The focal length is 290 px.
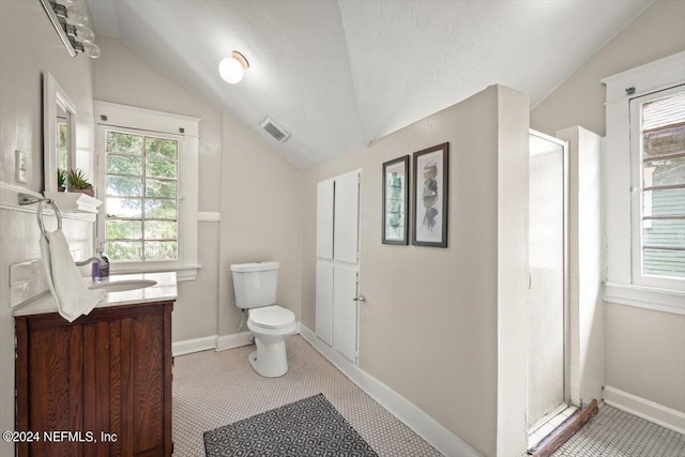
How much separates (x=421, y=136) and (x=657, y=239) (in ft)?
5.55

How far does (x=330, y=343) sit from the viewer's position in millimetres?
2633

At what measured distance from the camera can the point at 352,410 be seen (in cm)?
193

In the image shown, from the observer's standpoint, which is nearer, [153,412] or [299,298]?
[153,412]

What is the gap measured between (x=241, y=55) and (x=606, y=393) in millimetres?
3446

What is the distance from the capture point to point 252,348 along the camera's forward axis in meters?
2.93

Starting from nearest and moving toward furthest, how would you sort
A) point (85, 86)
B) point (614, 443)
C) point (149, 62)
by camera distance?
point (614, 443) < point (85, 86) < point (149, 62)

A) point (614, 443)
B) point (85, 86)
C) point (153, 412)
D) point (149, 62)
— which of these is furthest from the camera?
point (149, 62)

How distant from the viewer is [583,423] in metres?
1.79

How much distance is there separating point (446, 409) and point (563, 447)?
2.32ft

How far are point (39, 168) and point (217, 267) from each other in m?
1.70

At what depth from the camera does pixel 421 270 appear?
1749 mm

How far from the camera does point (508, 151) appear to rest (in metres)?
1.39

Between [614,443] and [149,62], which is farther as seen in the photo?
[149,62]

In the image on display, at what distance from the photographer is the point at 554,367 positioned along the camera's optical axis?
71.7 inches

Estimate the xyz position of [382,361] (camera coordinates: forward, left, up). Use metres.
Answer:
(2.02, -0.28, -0.92)

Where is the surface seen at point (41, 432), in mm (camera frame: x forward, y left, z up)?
(1111, 1146, -777)

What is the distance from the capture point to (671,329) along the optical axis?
1.81 meters

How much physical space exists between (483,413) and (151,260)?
8.97 feet

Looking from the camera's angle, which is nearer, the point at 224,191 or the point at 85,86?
the point at 85,86

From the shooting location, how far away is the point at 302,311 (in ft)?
10.7

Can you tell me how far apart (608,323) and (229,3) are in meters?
3.23

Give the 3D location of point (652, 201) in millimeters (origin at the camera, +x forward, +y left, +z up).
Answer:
(1914, -2029, 175)
